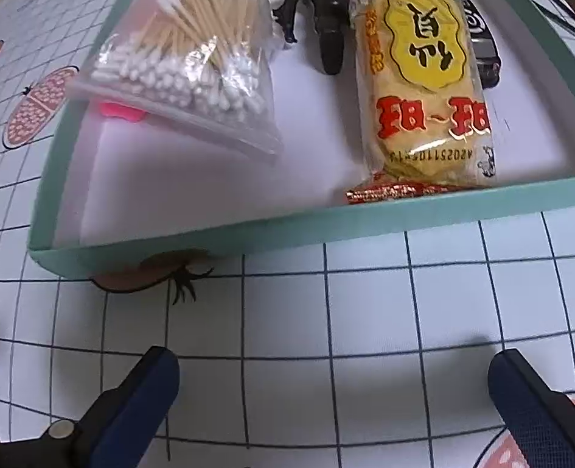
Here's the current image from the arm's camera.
point column 365, row 146 depth value (cm): 12.9
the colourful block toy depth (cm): no colourful block toy visible
depth reading for point column 562, row 65 (cm): 12.6
the yellow snack packet distance from viewpoint (cm): 11.3
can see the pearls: false
